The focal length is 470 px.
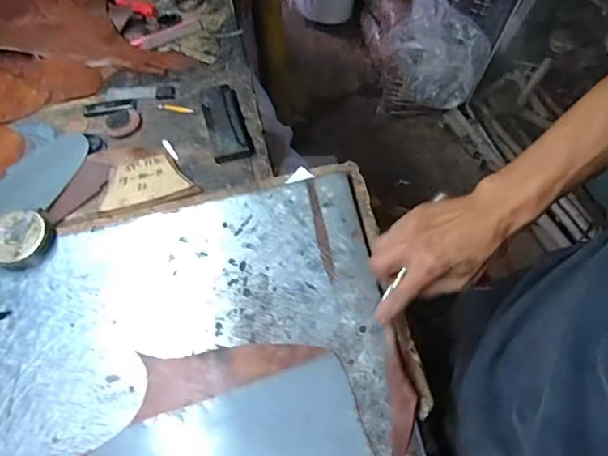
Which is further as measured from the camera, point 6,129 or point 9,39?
point 9,39

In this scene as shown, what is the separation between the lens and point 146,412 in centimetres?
47.9

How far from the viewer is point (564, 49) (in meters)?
1.567

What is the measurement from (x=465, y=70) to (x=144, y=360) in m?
1.428

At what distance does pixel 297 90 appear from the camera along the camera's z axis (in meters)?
1.895

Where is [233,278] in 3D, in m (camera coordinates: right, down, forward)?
(-0.083, 0.059, 0.547)

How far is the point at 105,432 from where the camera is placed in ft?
1.555

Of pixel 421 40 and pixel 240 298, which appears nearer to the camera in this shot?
pixel 240 298

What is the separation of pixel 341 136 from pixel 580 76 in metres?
0.841

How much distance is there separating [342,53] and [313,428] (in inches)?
73.03

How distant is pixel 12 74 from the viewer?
78.9 cm

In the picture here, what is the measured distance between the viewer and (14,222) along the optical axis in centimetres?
58.6

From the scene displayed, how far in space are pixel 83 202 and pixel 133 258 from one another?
14.5 centimetres

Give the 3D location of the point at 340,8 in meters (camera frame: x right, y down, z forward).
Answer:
(0.161, -0.968, 2.053)

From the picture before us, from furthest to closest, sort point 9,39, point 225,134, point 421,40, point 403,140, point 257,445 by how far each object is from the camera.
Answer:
point 403,140 > point 421,40 > point 9,39 > point 225,134 > point 257,445

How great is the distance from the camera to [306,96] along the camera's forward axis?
1895 mm

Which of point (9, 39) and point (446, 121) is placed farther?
point (446, 121)

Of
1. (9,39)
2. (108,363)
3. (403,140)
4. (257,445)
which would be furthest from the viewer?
(403,140)

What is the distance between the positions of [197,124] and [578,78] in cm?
140.8

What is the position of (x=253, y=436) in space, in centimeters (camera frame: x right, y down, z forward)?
(-5.0, 20.6, 46.1)

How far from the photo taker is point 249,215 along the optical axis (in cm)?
58.1

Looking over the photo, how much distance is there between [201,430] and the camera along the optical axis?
467 mm

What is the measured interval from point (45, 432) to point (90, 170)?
0.350 meters
